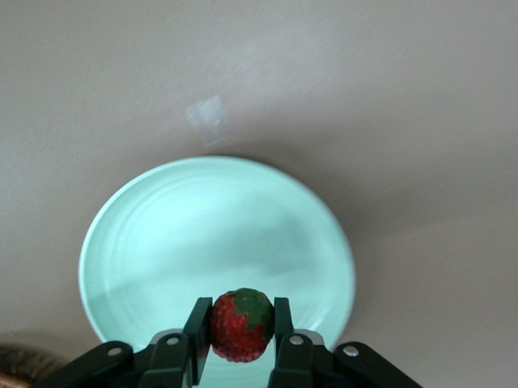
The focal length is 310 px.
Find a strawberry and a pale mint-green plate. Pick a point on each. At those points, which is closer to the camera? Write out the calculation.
Strawberry: pixel (239, 323), depth ≈ 13.7 cm
Pale mint-green plate: pixel (170, 234), depth ≈ 23.6 cm
Comparison: 13.7 < 23.6
Closer to the camera: strawberry
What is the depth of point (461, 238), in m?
0.24
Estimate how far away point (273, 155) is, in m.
0.23
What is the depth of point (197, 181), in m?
0.22
